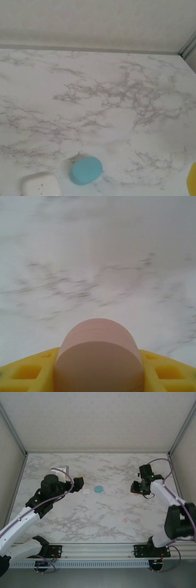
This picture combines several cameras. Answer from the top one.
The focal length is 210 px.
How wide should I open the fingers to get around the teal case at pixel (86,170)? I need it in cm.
I'd estimate 4.1 centimetres.
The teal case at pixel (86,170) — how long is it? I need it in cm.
Approximately 6.2 centimetres.
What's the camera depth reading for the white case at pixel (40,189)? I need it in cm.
Approximately 32.3 centimetres.
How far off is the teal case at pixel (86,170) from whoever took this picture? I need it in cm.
The teal case at pixel (86,170) sits about 36.3 centimetres away.
